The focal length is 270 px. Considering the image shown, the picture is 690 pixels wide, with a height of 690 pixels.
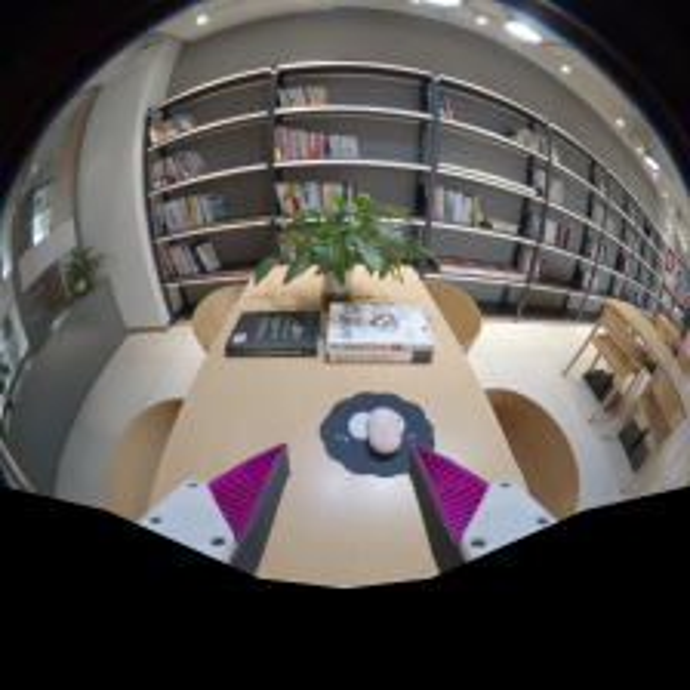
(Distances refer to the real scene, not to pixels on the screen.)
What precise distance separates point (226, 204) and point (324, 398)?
6.762 feet

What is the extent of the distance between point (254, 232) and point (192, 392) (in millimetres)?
1885

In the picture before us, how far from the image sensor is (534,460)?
1.710 ft

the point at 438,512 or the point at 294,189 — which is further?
the point at 294,189

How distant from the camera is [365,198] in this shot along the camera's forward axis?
2.347ft

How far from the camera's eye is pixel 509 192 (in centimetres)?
178.4

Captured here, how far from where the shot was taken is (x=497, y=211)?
190.7 centimetres

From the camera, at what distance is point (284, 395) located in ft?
1.868

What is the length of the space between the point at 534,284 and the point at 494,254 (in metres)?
0.501

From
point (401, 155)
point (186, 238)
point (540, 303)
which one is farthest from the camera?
point (540, 303)

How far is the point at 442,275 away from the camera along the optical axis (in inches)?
79.85

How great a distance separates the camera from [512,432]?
607mm

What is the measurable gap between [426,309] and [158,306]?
227.1 centimetres

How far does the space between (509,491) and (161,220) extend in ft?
8.396

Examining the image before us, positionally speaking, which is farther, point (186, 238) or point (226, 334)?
point (186, 238)

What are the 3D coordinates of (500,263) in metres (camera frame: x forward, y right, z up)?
(2.268, 1.535, 0.801)

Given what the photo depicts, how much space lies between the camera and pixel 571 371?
5.638 feet

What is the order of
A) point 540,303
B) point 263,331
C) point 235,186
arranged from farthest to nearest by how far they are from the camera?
point 540,303
point 235,186
point 263,331

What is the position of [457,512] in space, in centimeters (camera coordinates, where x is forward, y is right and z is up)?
(8.3, 4.3, -6.5)

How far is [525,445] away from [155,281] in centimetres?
265.7

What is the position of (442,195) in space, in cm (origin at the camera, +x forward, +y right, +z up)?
(171.2, 72.4, 111.8)

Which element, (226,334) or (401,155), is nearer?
(226,334)

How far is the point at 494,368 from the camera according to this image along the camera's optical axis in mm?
1776
